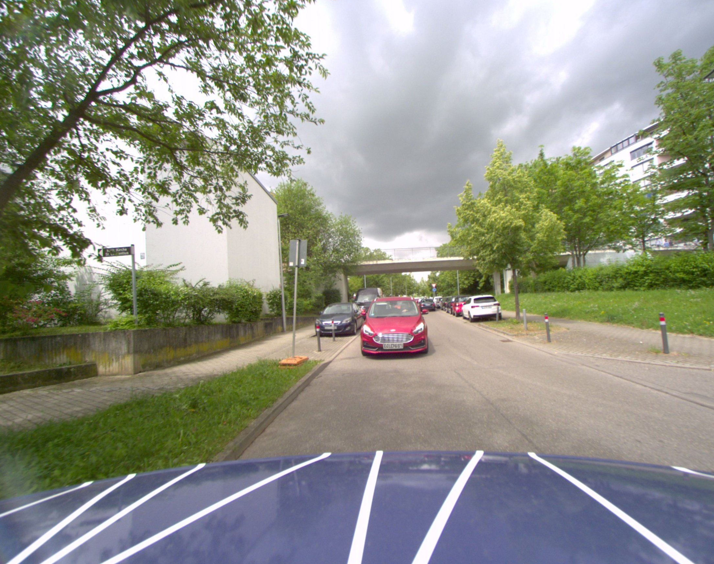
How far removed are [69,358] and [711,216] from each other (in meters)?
20.1

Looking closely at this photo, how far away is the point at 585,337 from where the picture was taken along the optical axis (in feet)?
29.7

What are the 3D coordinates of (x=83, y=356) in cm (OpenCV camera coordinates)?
(-597, 167, 694)

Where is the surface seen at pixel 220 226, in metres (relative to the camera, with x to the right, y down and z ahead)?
(-2.00, -0.81, 4.65)

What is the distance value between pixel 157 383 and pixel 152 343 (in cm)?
135

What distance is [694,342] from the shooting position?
22.7 feet

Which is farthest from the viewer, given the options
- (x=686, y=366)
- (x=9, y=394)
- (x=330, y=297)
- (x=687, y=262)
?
(x=330, y=297)

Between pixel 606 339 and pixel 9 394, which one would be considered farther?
pixel 606 339

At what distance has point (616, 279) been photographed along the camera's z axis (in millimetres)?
14330

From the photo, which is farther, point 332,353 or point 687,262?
point 687,262

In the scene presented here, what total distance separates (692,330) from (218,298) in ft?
45.5

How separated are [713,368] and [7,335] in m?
16.5

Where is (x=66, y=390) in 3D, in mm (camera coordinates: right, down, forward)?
(-5895, 2251, 6427)

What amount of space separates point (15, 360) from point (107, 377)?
210 centimetres

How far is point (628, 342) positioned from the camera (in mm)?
7768

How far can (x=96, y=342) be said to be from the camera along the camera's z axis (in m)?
6.93

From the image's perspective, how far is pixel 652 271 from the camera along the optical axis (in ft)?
40.1

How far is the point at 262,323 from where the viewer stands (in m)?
15.0

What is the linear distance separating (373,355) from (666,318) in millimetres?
9724

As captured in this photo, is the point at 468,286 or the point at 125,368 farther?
the point at 468,286

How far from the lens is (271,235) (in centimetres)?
1914

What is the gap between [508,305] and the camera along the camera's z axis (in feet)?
74.1

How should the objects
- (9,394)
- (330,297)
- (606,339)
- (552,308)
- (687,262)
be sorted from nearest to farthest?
(9,394) → (606,339) → (687,262) → (552,308) → (330,297)
